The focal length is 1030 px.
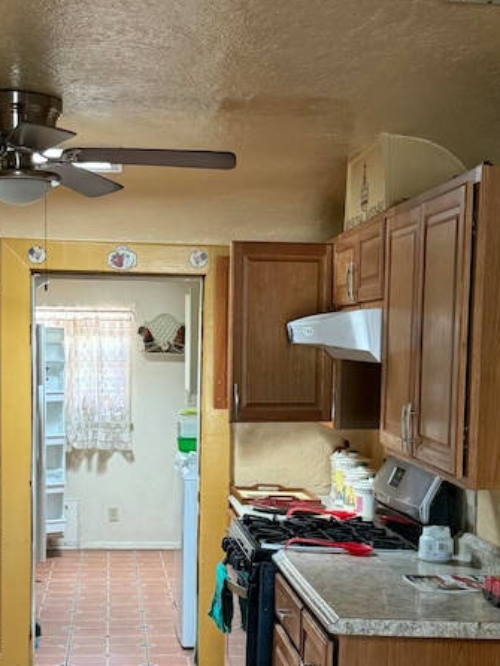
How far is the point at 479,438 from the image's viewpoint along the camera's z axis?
2541 millimetres

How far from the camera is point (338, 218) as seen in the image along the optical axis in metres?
5.22

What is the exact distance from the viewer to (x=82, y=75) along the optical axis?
3083 millimetres

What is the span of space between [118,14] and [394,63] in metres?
0.78

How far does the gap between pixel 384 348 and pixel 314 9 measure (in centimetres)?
133

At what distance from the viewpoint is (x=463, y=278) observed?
8.65 ft

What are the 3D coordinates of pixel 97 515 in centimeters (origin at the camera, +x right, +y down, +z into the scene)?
(-123, 148, 825)

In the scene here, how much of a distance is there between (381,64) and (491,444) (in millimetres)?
1079

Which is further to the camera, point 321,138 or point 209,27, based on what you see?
point 321,138

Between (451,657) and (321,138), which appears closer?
(451,657)

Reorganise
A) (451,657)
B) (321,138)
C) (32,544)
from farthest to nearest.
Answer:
(32,544) > (321,138) > (451,657)

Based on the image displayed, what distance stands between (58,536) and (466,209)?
6.22 meters

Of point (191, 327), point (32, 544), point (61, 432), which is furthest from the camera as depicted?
point (61, 432)

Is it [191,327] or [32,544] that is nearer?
[32,544]

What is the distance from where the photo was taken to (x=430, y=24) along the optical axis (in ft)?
8.43

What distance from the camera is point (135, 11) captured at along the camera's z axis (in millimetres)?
2521

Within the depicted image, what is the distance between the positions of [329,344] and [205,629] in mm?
1908

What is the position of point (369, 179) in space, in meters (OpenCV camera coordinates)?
(0.44, -0.56, 3.92)

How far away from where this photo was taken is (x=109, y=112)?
3557mm

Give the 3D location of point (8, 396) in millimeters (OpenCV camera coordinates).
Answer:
(-1178, 308, 4995)

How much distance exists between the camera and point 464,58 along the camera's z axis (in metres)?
2.82

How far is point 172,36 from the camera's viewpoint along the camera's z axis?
271 cm

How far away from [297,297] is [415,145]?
972 millimetres
